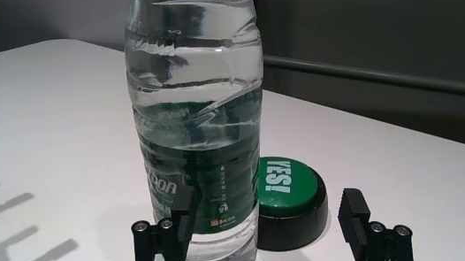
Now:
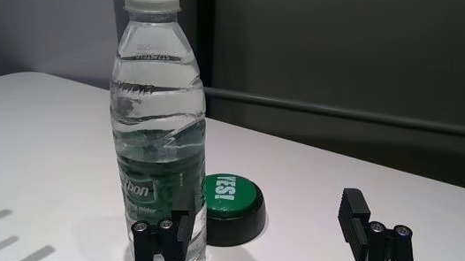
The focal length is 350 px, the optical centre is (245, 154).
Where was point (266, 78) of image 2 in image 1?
[315, 42]
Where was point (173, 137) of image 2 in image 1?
[212, 113]
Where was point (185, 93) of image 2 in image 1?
[229, 48]
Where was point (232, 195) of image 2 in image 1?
[287, 187]
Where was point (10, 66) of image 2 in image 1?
[44, 35]
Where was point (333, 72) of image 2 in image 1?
[393, 34]
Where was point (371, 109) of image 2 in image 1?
[437, 76]
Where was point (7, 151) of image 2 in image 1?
[34, 126]
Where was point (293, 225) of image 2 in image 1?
hidden
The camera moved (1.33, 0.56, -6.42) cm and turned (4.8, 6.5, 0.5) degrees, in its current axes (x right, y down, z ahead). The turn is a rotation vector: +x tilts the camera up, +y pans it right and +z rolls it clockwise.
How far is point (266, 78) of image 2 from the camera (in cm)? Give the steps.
Same point in image 1: (315, 42)
Lens distortion: small
With the camera's turn undone = (315, 42) rotated by (-4.8, -6.5, -0.5) degrees = (273, 75)
Shift in x = 273 - 266 = 7 px, too small to triangulate
Depth by eye ≈ 95.0 cm
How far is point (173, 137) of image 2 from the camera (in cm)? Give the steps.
Same point in image 1: (212, 113)
Lens distortion: small
With the camera's turn undone = (212, 113) rotated by (-4.8, -6.5, -0.5) degrees = (171, 143)
Shift in y = 143 - 137 = 6 px, too small to triangulate
Depth by eye ≈ 20.2 cm
